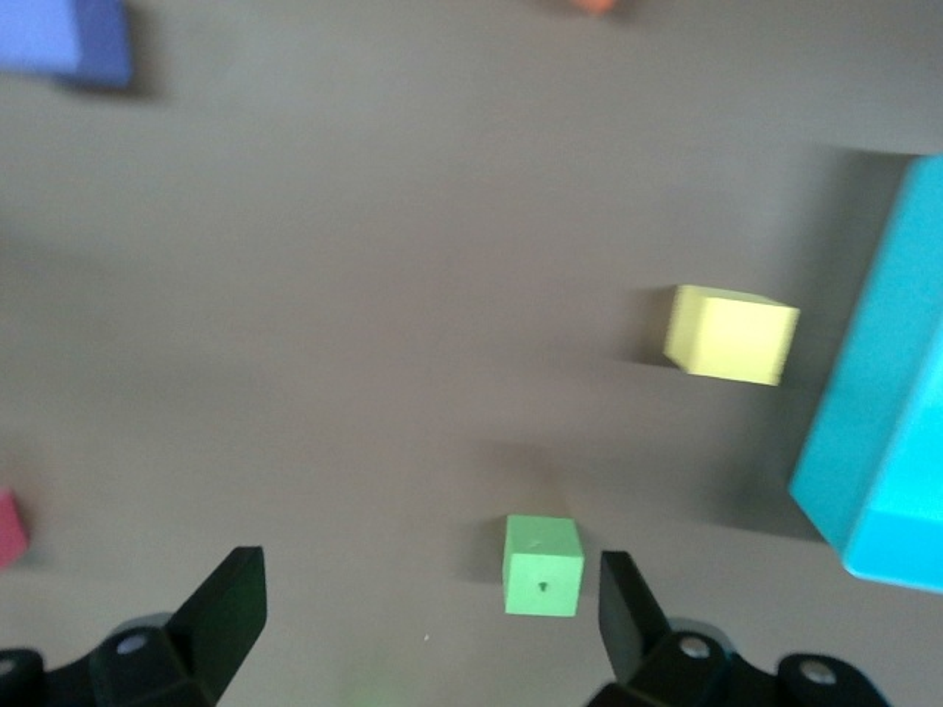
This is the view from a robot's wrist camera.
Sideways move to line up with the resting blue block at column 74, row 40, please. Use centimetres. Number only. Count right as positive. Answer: -24.5
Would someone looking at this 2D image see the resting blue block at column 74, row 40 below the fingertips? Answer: no
